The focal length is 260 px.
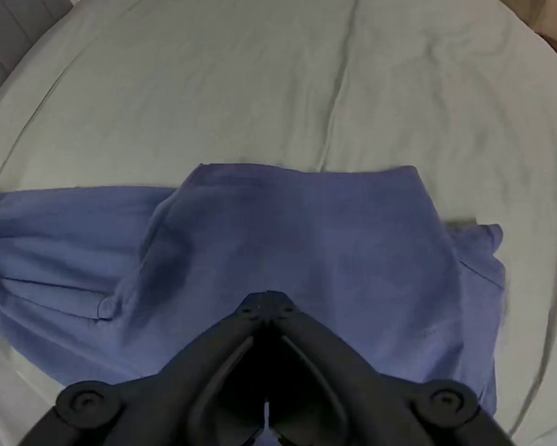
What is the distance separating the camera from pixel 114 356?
14.6 centimetres

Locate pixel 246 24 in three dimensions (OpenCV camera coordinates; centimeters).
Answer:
(-3.8, -25.4, 26.7)

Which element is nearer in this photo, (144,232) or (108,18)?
(144,232)

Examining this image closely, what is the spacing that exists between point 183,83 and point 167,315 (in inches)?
8.91

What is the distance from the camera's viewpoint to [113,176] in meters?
0.206

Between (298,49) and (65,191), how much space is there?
0.291m

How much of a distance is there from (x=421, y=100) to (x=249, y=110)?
0.522 ft

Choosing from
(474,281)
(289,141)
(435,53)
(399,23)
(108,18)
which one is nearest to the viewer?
(474,281)

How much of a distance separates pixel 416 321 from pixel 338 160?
12.2 centimetres

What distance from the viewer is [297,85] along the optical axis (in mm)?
216

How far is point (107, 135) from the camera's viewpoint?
226mm

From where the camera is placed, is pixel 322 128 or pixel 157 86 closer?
pixel 322 128

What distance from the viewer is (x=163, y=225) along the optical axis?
165 millimetres

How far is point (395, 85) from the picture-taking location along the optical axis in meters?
0.205

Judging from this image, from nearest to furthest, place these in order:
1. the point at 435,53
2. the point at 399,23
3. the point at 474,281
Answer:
the point at 474,281, the point at 435,53, the point at 399,23

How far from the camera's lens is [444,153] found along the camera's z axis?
0.583 feet

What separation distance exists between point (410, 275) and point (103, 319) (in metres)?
0.205

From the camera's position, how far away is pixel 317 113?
0.665 ft

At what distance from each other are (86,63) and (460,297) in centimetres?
56.6

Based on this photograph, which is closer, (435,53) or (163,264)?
(163,264)

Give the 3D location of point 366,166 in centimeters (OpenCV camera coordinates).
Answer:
(6.5, -4.0, 18.2)

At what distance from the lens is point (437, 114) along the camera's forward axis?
191mm

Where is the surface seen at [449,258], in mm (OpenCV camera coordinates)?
(109, 25, 144)
